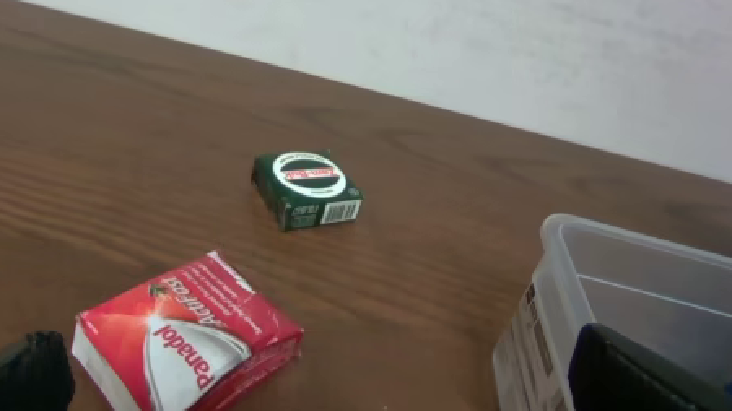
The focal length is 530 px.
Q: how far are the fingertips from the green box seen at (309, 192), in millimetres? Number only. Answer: 280
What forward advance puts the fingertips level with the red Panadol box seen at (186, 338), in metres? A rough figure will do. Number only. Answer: 0.11
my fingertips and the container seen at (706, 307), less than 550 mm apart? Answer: Yes.
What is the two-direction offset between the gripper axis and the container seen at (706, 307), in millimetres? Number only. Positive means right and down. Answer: [224, 127]
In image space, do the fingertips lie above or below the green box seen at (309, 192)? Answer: Below.
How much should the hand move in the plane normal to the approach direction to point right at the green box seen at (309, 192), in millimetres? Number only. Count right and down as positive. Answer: [2, 108]
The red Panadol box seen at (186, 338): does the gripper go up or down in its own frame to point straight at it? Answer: down
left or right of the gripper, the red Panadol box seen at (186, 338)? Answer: left
